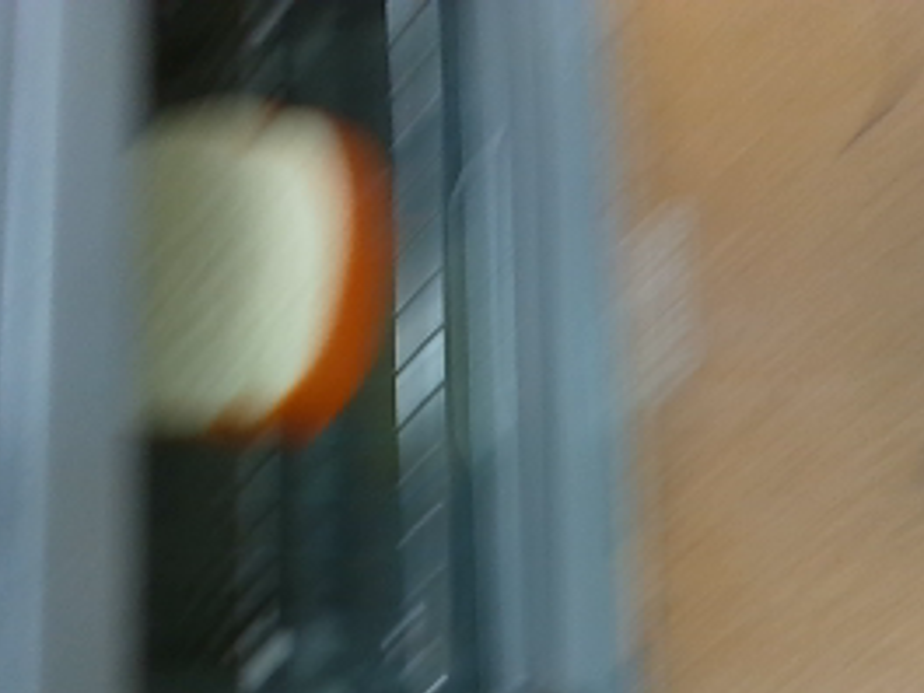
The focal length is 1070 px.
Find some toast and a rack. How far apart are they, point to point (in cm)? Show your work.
Toast: pixel (250, 264), depth ~ 31.8 cm
Rack: pixel (407, 386), depth ~ 32.3 cm
Offset across the image ~ 5.9 cm
Depth offset = 32.3 - 31.8 = 0.5 cm
Straight-line distance = sqrt(offset across the image**2 + depth offset**2) = sqrt(5.9**2 + 0.5**2) = 5.9 cm
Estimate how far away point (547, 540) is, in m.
0.342
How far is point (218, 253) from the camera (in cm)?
32.5
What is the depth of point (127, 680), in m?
0.228
